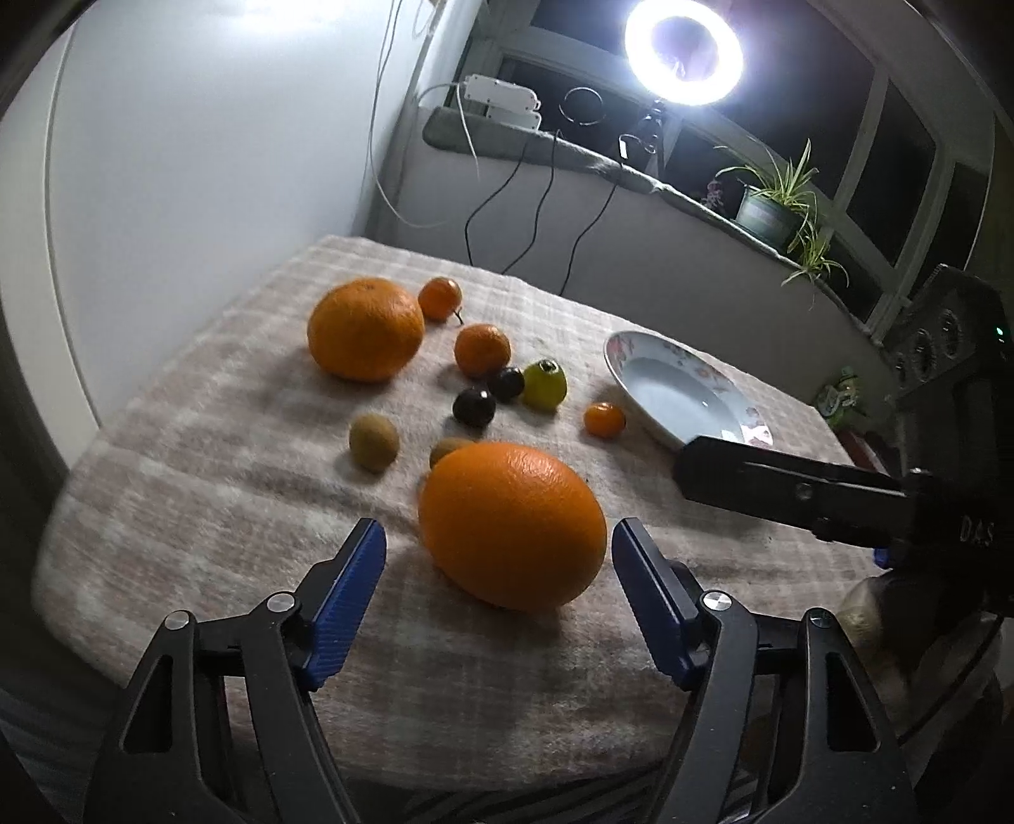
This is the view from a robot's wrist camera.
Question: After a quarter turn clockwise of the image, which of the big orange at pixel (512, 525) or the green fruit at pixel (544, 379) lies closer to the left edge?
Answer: the big orange

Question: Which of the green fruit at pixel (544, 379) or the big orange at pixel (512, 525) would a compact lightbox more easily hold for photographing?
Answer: the green fruit

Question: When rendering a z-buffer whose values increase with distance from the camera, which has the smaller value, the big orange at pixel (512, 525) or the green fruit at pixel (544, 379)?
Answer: the big orange

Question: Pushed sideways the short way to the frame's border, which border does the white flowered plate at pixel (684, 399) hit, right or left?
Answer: right

